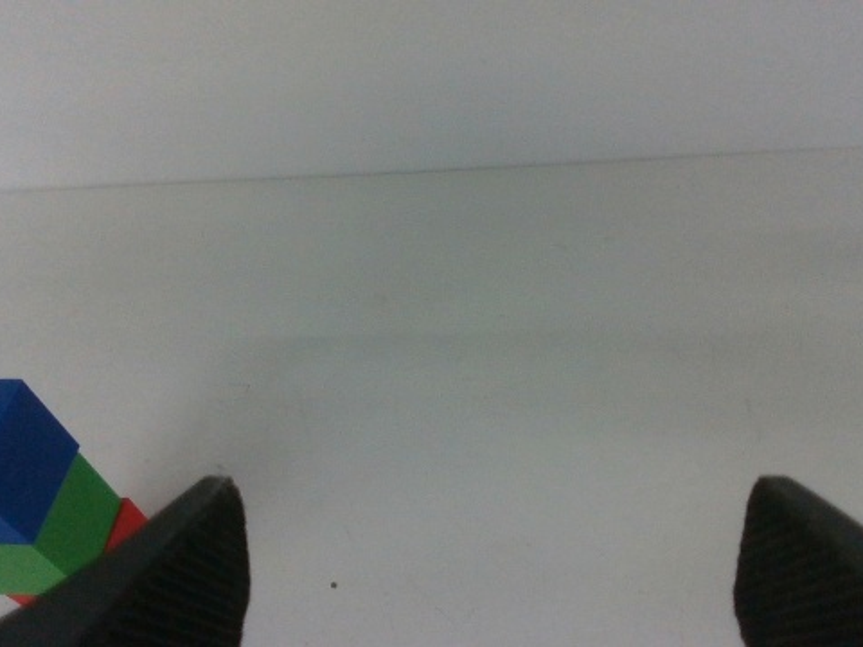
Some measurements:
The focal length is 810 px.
The along-axis distance from the fingertips to the green cube located at column 8, row 567 works out to 20.0 cm.
To face the green cube located at column 8, row 567 head-on, the hand should translate 20.2 cm left and 15.3 cm down.
